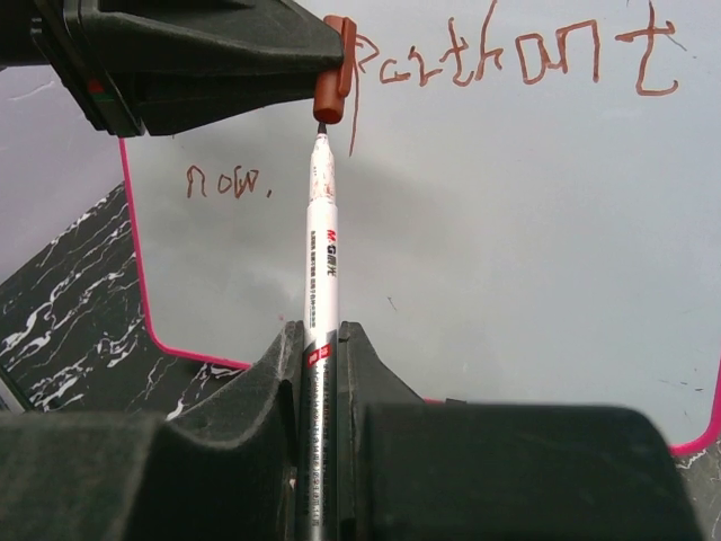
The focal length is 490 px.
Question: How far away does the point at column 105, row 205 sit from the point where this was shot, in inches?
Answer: It's 26.0in away.

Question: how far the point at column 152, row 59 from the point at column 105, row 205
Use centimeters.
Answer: It's about 57.8cm.

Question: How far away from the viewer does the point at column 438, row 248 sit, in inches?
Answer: Somewhere near 11.7in.

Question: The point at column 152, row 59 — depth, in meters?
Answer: The point at column 152, row 59 sits about 0.157m away.

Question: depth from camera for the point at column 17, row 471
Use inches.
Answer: About 1.2in from the camera.

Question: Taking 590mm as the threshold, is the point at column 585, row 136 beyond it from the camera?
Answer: No.

